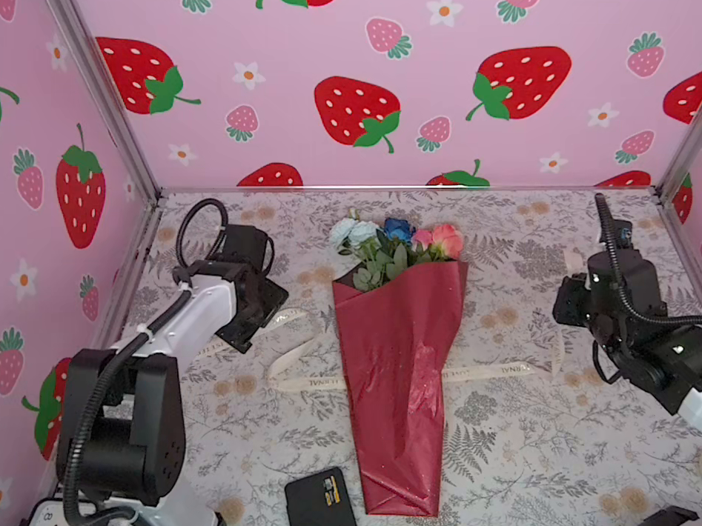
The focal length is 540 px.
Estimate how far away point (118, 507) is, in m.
0.503
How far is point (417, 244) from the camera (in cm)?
109.4
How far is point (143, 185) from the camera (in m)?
1.232
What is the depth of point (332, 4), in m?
0.956
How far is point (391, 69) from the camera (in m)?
1.050
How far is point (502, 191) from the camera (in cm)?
124.6
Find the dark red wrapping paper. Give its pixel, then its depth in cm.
(400, 335), 92.8 cm
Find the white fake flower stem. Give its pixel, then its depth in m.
(351, 232), 1.089 m
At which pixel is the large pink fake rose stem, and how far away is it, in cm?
(448, 241), 109.4 cm
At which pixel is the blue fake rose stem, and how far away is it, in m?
(399, 229), 1.080 m
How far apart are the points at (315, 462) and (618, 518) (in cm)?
46.5
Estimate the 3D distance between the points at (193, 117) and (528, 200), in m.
0.753
